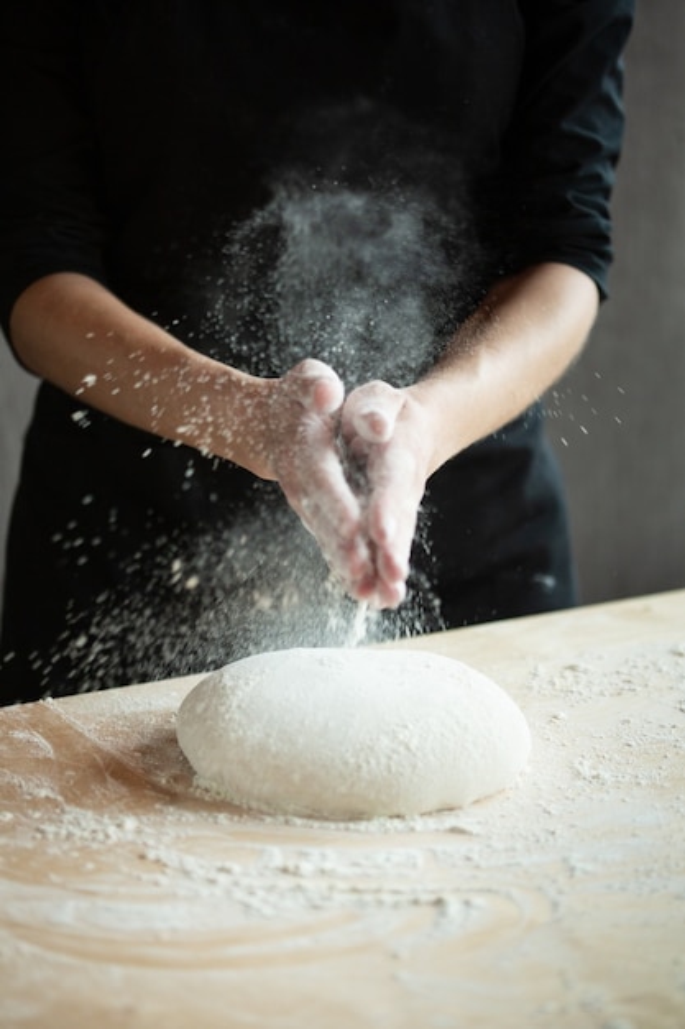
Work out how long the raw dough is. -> 23.0 cm
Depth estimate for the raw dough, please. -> 117.8 cm
